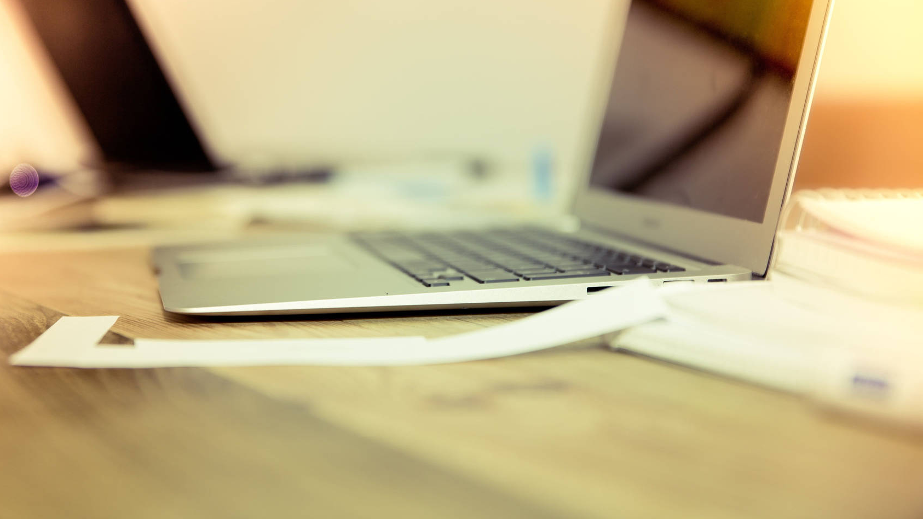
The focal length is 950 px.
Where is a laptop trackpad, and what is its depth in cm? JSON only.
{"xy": [261, 261], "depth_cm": 41.3}
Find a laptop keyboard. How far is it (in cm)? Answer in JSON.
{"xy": [502, 255], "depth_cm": 38.8}
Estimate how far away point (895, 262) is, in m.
0.30
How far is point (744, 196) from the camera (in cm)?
38.2
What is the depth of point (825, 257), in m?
0.32
